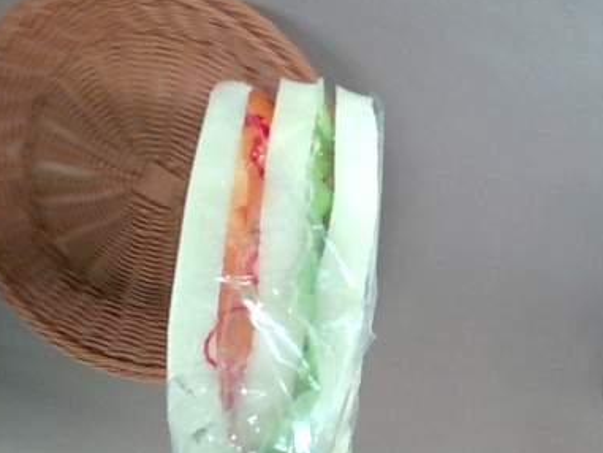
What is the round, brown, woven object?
It is a wicker basket.
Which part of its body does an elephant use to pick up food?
An elephant uses its trunk to pick up food.
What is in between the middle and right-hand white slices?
A green filling
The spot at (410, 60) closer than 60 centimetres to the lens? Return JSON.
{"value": true}
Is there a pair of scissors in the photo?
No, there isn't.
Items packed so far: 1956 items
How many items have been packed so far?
1956 items
